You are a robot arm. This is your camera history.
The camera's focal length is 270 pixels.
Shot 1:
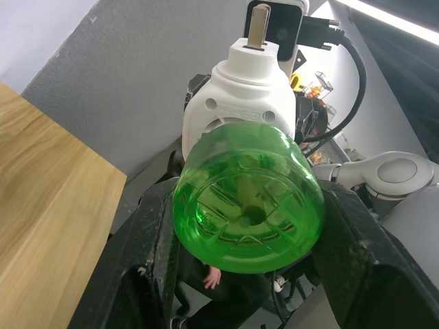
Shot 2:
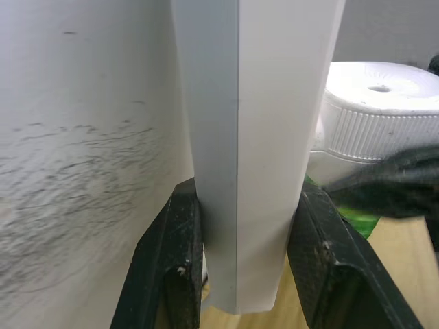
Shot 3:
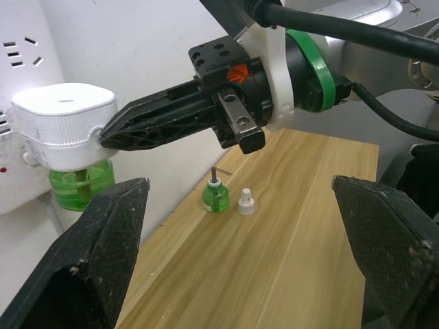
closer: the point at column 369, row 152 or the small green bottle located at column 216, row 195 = small green bottle located at column 216, row 195
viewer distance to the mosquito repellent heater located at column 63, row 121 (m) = 0.157
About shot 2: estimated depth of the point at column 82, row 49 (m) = 0.063
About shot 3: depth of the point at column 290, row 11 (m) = 0.097
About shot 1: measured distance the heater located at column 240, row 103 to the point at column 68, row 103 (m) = 0.749
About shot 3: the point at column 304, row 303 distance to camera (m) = 0.310
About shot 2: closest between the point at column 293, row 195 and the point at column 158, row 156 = point at column 293, row 195
